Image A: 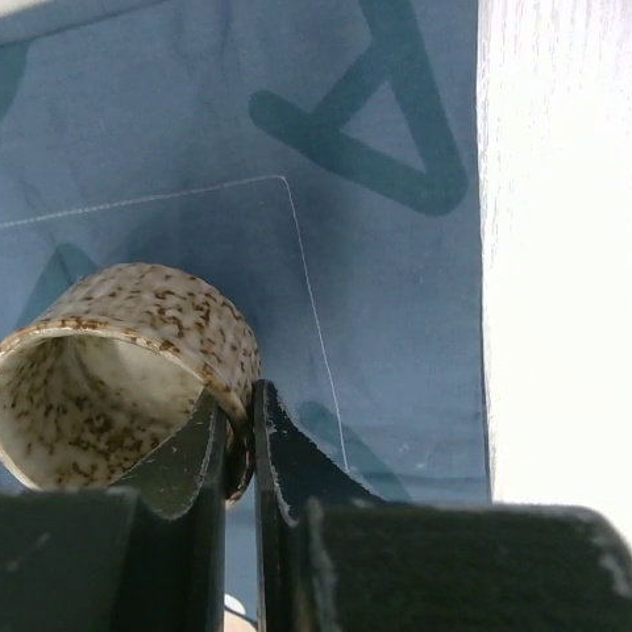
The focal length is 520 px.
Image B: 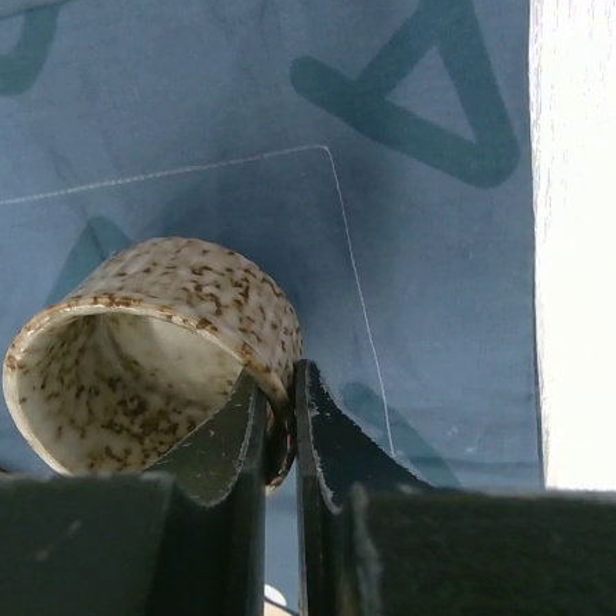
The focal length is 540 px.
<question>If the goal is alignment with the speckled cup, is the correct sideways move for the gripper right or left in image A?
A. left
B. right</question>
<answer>A. left</answer>
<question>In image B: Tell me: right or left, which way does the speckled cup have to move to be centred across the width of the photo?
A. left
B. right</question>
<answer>B. right</answer>
